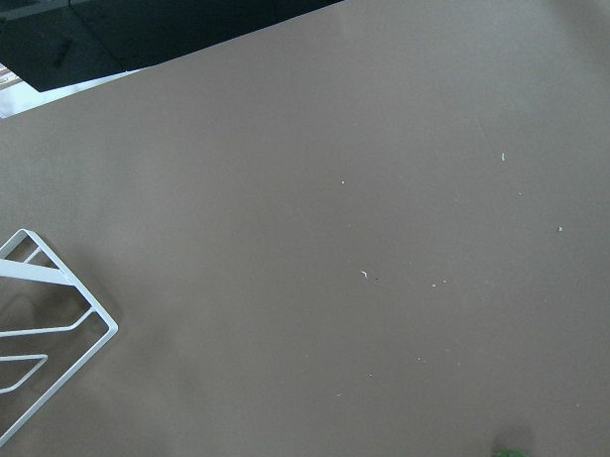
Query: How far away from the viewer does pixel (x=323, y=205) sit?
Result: ~42 cm.
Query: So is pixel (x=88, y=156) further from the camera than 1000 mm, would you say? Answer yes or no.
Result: No.
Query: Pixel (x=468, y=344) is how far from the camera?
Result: ~39 cm.
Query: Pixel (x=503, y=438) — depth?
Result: ~37 cm.
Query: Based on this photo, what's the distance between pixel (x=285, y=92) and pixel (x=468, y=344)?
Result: ~29 cm.
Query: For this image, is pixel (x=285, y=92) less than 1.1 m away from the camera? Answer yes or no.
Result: Yes.
